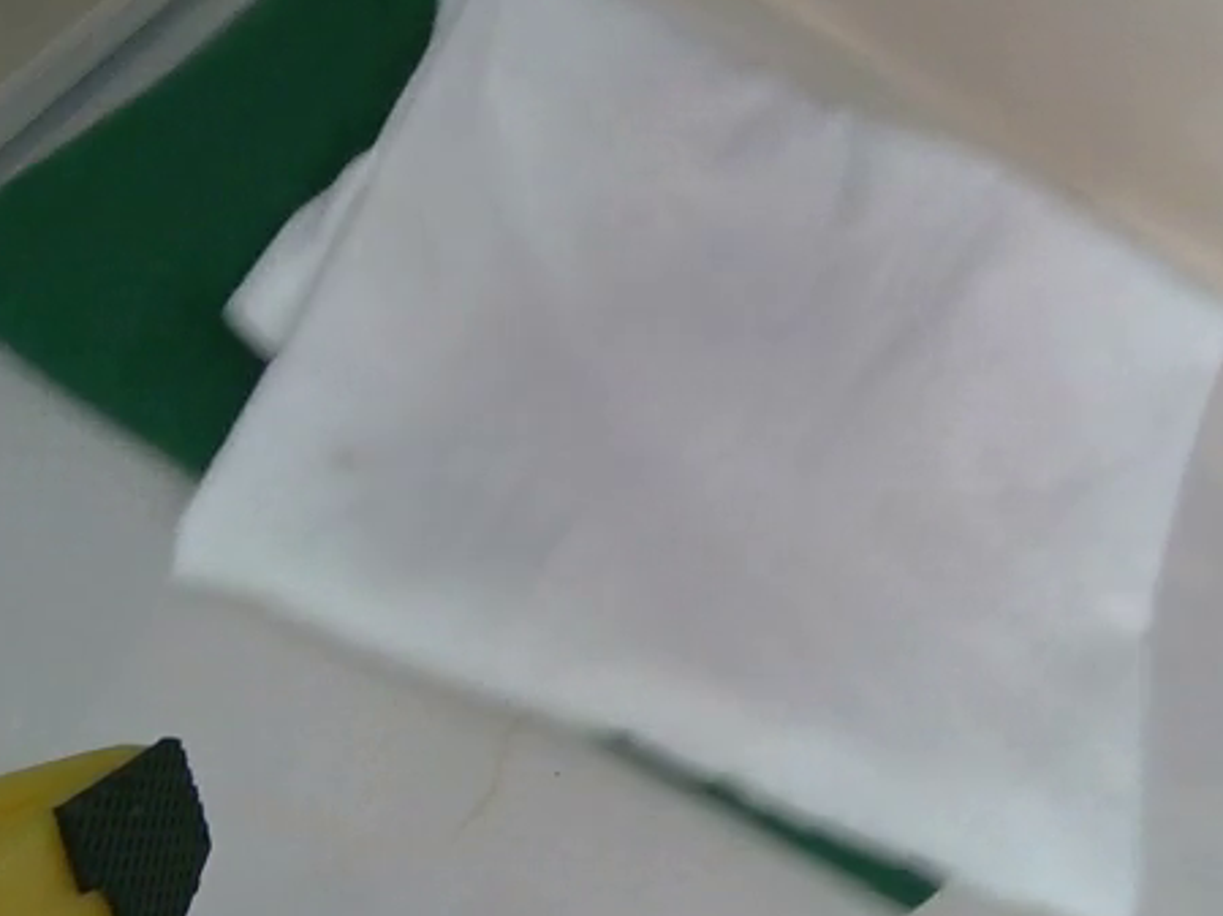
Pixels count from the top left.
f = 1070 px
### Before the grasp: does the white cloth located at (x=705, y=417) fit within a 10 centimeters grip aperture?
No

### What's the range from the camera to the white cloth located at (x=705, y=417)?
In this image, the depth of the white cloth located at (x=705, y=417) is roughly 31.1 centimeters.

